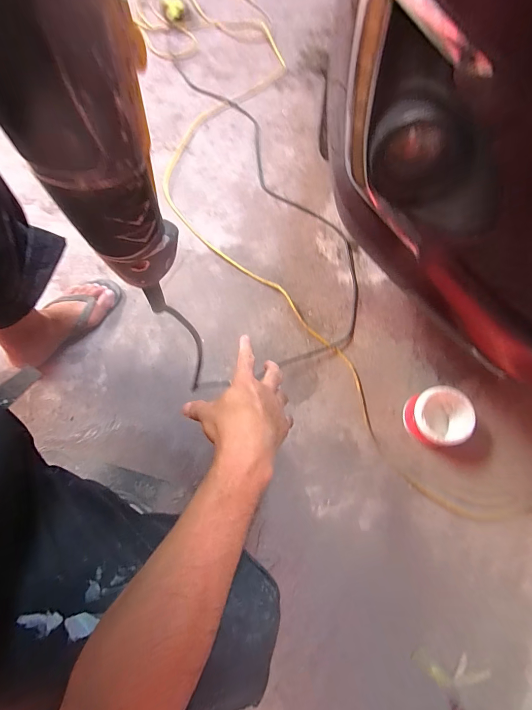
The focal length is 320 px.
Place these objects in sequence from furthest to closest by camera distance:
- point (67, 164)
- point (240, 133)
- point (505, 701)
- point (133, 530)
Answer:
point (240, 133)
point (505, 701)
point (133, 530)
point (67, 164)

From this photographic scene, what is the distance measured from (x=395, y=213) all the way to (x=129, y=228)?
395mm

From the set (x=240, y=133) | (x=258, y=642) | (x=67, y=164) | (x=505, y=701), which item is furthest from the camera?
(x=240, y=133)

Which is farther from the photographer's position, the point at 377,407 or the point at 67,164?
the point at 377,407

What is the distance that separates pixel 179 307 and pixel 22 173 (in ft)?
1.983

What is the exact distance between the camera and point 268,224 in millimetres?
820

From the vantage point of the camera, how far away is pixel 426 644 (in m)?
0.571

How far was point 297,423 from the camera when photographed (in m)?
0.674

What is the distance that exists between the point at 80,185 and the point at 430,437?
650 mm

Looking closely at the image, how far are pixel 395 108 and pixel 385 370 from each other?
1.625 ft

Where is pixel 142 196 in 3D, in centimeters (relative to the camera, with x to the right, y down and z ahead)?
(-5.8, -7.5, 15.2)

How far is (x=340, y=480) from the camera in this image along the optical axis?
0.646 meters

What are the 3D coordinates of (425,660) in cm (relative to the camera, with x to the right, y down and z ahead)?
(27.5, 52.9, 55.7)

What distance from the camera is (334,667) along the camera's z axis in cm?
54.4

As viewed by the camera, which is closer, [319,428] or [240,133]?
[319,428]

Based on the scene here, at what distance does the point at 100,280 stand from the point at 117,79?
0.738 m

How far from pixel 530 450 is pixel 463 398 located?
0.195m

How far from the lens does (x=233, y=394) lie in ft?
1.134

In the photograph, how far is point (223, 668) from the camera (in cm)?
28.0

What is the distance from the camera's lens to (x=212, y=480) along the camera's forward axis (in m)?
0.286

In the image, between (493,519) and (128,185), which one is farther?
(493,519)

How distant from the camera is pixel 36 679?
0.261m

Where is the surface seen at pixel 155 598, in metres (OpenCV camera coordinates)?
(-0.085, 0.186, 0.247)
